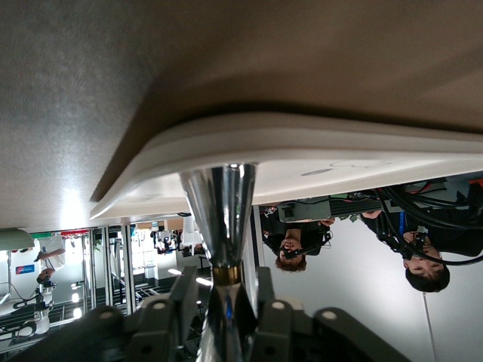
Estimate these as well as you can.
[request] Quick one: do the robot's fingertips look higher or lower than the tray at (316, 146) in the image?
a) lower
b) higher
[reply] a
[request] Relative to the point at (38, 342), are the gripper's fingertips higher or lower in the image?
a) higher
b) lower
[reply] a
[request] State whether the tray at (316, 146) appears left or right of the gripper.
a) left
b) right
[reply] b
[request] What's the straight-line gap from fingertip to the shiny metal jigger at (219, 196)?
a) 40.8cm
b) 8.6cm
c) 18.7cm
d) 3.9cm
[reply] b
